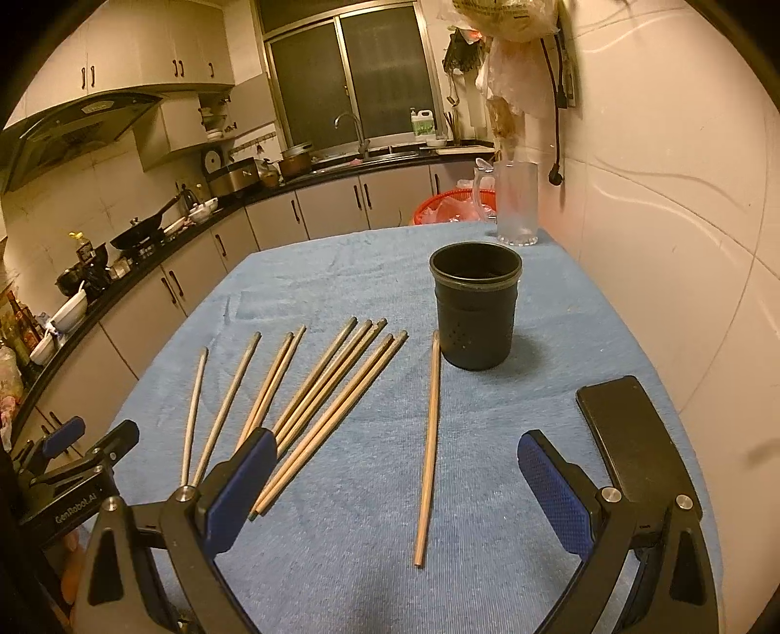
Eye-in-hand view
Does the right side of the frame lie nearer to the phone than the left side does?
Yes.

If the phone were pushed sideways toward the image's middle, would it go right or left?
Left.

